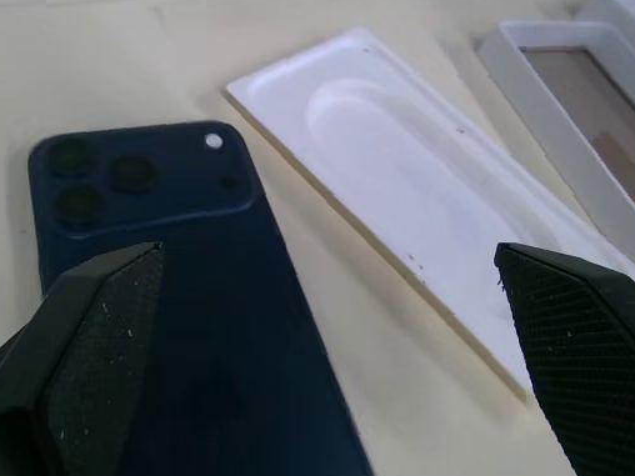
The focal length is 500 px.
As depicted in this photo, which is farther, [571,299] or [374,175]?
[374,175]

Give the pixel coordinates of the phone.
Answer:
(188, 316)

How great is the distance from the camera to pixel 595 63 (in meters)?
0.298

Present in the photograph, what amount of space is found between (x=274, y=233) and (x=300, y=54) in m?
0.098

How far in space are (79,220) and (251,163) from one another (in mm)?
66

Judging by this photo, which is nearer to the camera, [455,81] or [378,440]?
[378,440]

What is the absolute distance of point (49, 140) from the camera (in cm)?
16.6

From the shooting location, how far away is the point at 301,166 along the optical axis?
195 millimetres

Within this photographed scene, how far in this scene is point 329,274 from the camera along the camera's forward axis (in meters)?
0.178

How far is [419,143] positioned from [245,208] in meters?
0.091

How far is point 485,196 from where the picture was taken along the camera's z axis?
0.219 metres

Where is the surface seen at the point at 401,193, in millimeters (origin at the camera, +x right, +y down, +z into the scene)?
(34, -18, 204)

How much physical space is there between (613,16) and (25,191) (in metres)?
0.347

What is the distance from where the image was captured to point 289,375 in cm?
15.1

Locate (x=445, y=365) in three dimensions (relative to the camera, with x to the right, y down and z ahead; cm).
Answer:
(4.3, 4.4, 17.2)

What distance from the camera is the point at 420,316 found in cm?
18.0

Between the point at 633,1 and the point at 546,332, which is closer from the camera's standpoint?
the point at 546,332

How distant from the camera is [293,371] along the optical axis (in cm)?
15.2
